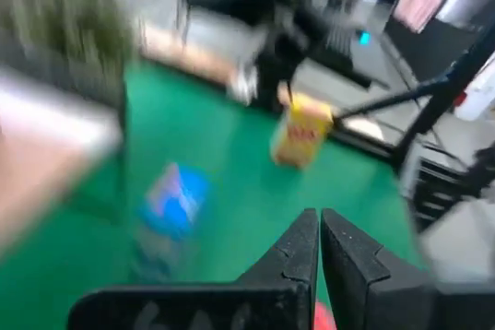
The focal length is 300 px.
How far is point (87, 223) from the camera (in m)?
0.353
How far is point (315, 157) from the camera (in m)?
0.645
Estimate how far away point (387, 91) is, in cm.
107.5
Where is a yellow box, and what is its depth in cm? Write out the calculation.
Location: (304, 127)
Edges: (286, 162), (317, 101)
Span in the image = √((317 - 286)² + (162 - 101)²) = 68 px
Actual span ≈ 12.7 cm
Distance from the camera = focal length · actual span / span in the image = 300 · 12.7 / 68 = 56.0 cm
